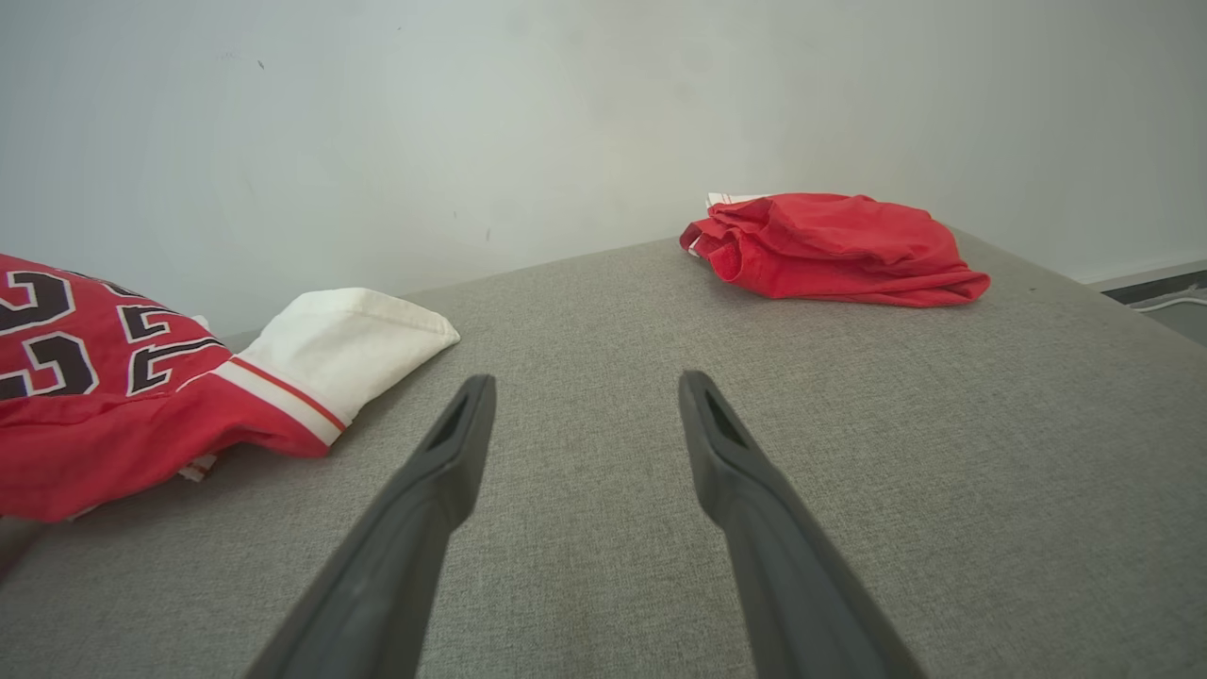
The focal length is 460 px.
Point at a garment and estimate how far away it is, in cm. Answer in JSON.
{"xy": [818, 246], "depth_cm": 27.5}
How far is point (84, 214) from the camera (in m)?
0.527
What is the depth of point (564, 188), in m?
0.571
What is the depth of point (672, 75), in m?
0.521
